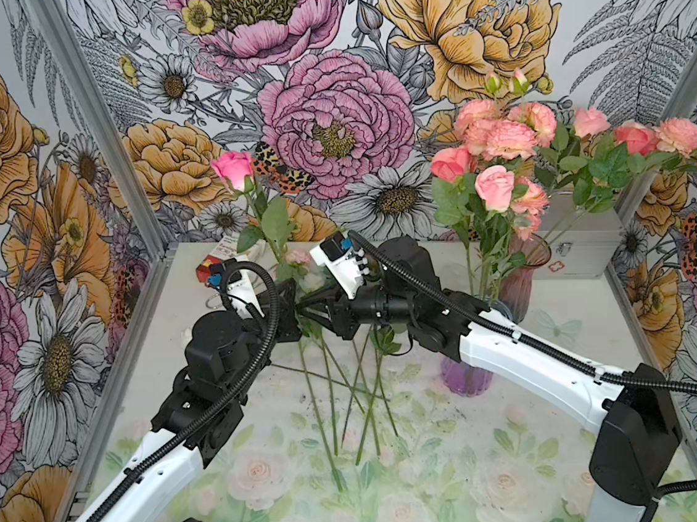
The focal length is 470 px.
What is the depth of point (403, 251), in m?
0.609
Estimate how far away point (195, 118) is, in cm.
99.9
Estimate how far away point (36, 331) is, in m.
0.813
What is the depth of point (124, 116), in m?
0.997
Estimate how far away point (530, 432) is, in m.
0.917
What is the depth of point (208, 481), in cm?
85.1
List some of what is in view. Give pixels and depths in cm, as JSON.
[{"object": "dark pink glass vase", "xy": [517, 282], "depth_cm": 98.2}]
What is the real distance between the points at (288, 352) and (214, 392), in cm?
45.4
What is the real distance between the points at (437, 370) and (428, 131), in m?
0.519
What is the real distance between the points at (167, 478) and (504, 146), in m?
0.602
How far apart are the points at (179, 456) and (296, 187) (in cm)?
76.3
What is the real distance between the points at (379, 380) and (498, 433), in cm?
25.4
